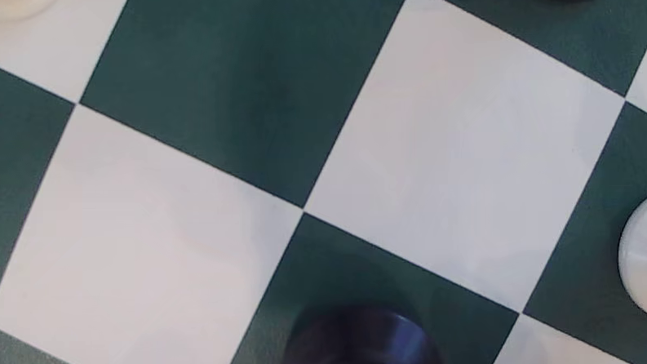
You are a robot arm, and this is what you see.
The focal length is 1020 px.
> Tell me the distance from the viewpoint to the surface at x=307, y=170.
approximately 14.9 centimetres
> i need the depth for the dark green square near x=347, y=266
approximately 15.1 centimetres
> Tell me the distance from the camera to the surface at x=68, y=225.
approximately 14.8 centimetres
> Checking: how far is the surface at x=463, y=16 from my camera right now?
approximately 14.7 centimetres
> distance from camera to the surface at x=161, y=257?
approximately 14.9 centimetres
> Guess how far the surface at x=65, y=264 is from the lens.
approximately 14.9 centimetres
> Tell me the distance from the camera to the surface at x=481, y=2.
approximately 14.7 centimetres
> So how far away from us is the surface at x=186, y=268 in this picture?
approximately 15.0 centimetres
